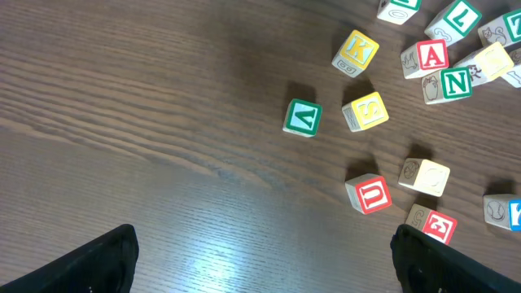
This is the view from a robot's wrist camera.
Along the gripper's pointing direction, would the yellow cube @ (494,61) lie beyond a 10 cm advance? Yep.
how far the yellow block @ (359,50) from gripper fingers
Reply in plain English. Something like 22.9 cm.
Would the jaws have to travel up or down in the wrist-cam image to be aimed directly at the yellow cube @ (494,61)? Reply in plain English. Up, as the camera sees it.
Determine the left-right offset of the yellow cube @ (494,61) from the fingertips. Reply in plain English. Something like 23.1 cm to the right.
